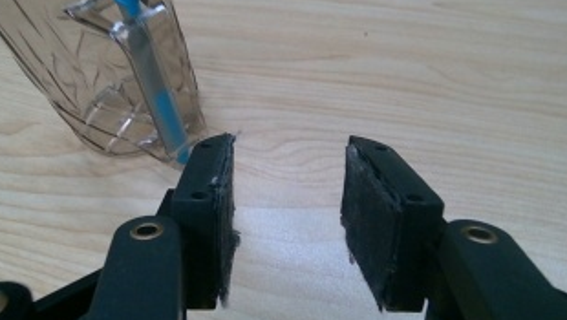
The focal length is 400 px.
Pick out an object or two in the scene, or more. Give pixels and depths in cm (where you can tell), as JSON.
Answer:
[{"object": "tabletop", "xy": [465, 55], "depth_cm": 22.6}, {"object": "glass", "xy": [75, 46]}, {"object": "toothbrush", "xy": [136, 35], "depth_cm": 12.6}]

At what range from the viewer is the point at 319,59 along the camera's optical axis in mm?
236

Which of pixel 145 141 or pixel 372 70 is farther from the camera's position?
pixel 372 70

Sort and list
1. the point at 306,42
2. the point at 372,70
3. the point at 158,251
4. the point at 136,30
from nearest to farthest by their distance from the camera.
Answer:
the point at 158,251
the point at 136,30
the point at 372,70
the point at 306,42

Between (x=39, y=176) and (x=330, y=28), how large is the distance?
0.190 meters

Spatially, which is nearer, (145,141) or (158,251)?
(158,251)

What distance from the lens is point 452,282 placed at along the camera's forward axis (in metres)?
0.068

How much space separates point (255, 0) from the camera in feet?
0.929

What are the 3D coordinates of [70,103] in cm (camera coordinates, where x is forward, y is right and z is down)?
(16.9, -9.4, -2.5)

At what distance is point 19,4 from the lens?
0.418 ft

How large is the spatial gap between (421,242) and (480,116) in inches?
5.71

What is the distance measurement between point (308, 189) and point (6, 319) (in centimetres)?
13.8

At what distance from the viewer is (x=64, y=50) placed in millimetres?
144

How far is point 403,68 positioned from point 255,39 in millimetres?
94

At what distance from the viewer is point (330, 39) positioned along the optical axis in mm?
247

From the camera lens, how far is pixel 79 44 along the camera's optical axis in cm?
14.3

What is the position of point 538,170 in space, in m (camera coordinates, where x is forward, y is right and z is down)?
(0.177, 0.109, 0.005)

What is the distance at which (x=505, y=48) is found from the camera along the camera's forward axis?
22.7cm
